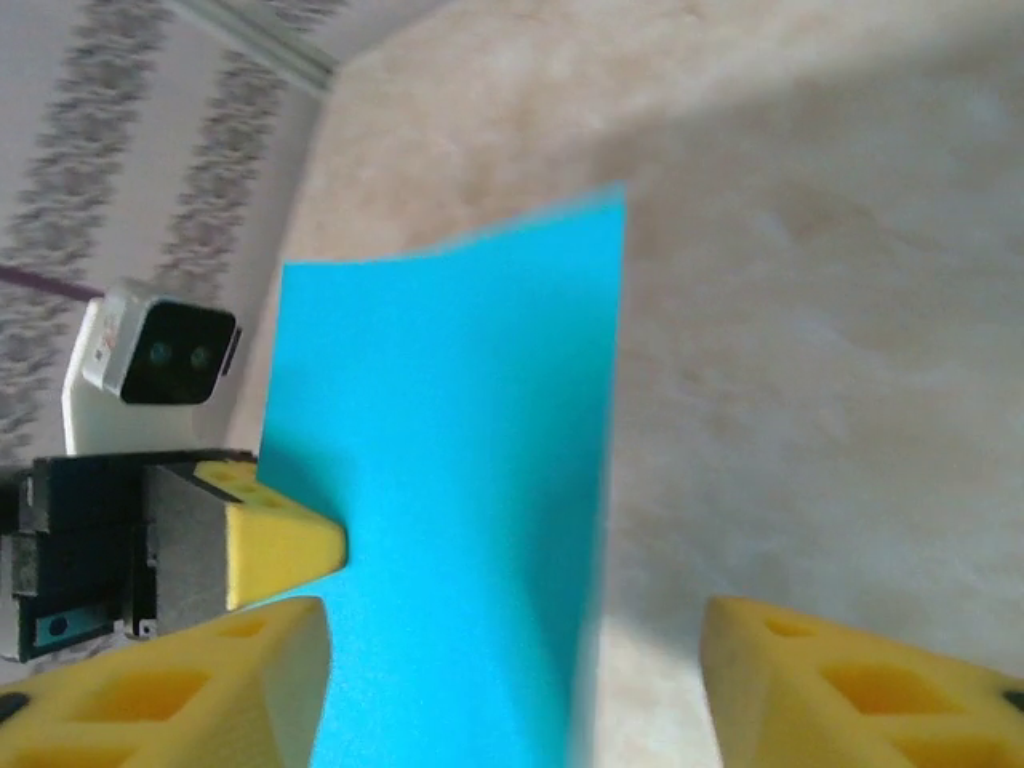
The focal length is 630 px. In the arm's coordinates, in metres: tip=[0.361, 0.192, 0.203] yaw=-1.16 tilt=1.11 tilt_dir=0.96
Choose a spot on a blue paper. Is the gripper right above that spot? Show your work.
Blue paper: at (439, 408)
Spot straight below the gripper: (906, 648)
Offset right in the image ≈ -0.068 m
Offset up in the image ≈ 0.064 m
Image right, in the arm's axes = (cos(yaw), sin(yaw)) = (cos(-1.16), sin(-1.16)) = (0.399, -0.917)
Image up, in the arm's axes = (-sin(yaw), cos(yaw)) = (0.917, 0.399)
Move = offset right · image right + offset up · image up = -0.068 · (0.399, -0.917) + 0.064 · (0.917, 0.399) = (0.032, 0.088) m
New position = tip + move = (0.361, 0.192) + (0.032, 0.088) = (0.393, 0.280) m
Distance to move = √(0.032² + 0.088²) = 0.094 m
Lined up (within 0.02 m)? 0.094 ≥ 0.02, so no
